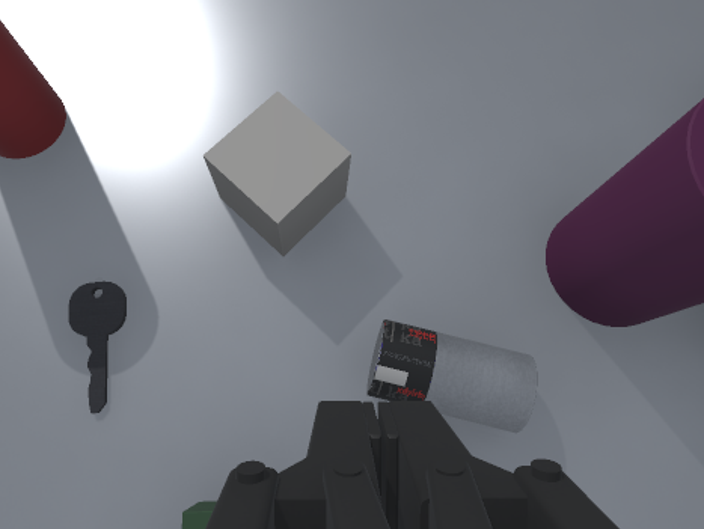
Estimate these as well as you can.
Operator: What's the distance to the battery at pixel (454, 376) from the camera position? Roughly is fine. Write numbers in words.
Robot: one hundred seventy millimetres
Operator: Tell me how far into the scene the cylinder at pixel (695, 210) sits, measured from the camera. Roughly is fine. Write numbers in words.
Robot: one hundred thirty-two millimetres
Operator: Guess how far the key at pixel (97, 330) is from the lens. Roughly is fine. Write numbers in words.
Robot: one hundred eighty-nine millimetres
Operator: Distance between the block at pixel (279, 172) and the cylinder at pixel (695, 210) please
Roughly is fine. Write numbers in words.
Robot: one hundred sixteen millimetres
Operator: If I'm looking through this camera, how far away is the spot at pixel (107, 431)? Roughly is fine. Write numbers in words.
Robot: one hundred eighty-three millimetres
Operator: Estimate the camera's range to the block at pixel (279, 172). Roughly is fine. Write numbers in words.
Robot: one hundred seventy-seven millimetres
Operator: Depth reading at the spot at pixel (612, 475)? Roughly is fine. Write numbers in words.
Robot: one hundred ninety millimetres
